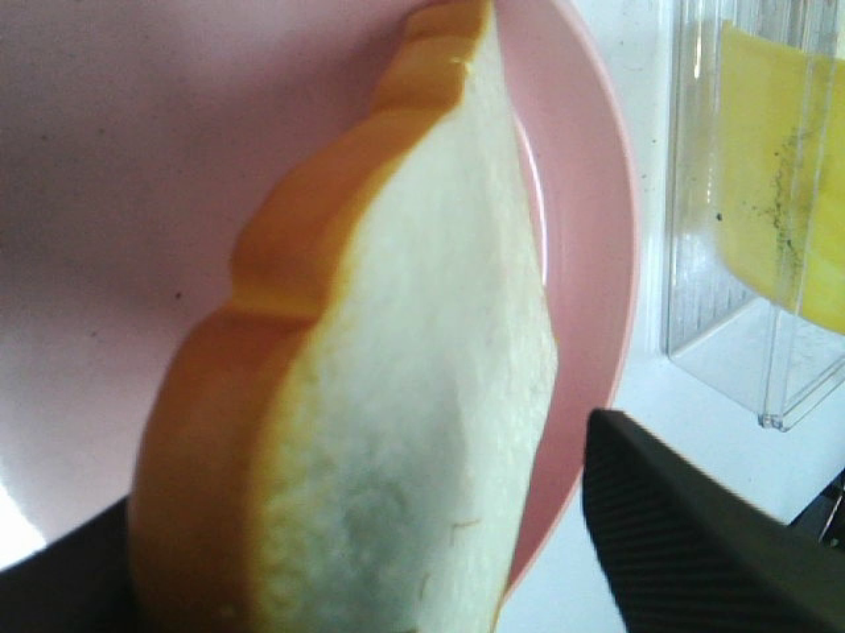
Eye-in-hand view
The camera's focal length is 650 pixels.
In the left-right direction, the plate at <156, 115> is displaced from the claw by 5.0 centimeters to the left.
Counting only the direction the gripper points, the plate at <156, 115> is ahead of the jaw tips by 2.7 centimeters.
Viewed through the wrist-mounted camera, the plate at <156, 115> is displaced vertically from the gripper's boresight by 5.9 centimeters up.
